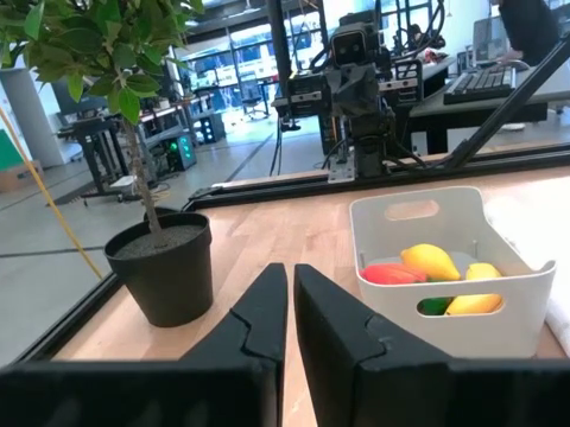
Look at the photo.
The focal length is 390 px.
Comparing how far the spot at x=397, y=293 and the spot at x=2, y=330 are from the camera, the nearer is the spot at x=397, y=293.
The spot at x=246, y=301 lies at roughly 0.3 ft from the camera.
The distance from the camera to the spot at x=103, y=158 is 14.4 ft.
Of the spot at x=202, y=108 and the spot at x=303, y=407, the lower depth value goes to the spot at x=303, y=407.
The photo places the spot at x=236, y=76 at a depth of 16.3 ft.
